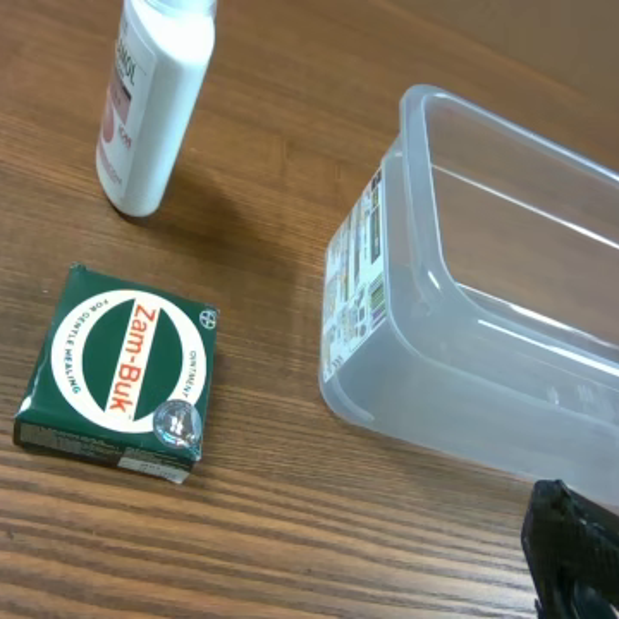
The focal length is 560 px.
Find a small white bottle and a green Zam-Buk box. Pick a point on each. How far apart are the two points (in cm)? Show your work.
Small white bottle: at (152, 128), depth ≈ 22.6 cm
Green Zam-Buk box: at (114, 406), depth ≈ 18.8 cm
Gap across the image ≈ 10.6 cm
Depth gap = 22.6 − 18.8 = 3.8 cm
Straight-line distance = √(gap across the image² + depth gap²) = √(10.6² + 3.8²) = 11.3 cm
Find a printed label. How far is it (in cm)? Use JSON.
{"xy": [133, 67], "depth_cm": 20.9}
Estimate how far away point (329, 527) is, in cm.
22.1
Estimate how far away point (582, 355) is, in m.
0.177
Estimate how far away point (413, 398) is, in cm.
22.0
